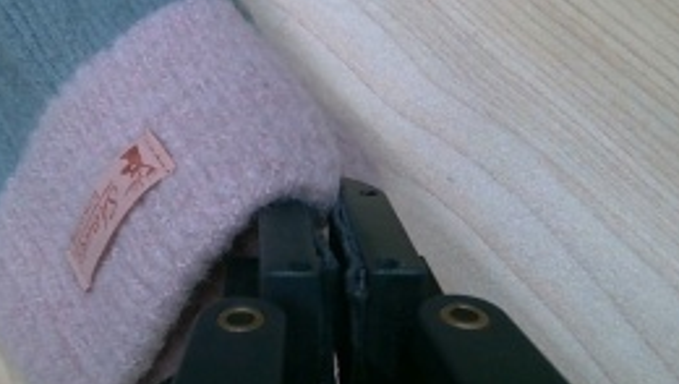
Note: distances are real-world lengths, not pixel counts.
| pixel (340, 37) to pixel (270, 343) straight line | 4.4 inches |
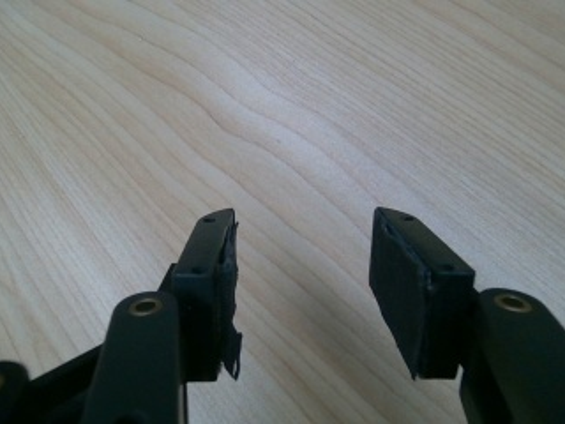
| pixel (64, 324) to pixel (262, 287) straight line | 3.0 inches |
